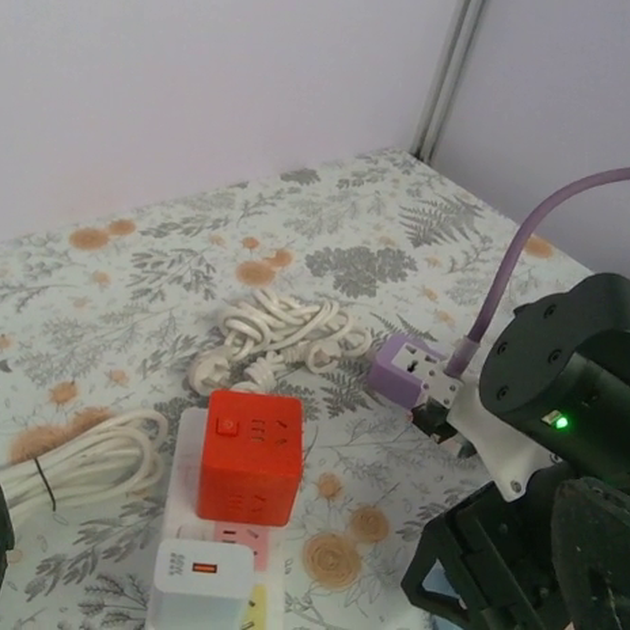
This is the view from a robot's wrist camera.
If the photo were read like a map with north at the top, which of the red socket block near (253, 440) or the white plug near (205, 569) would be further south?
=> The white plug.
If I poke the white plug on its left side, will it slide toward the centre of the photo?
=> Yes.
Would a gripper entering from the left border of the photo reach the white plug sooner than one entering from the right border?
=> Yes.
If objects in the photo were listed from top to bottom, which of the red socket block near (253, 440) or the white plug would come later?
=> The white plug.
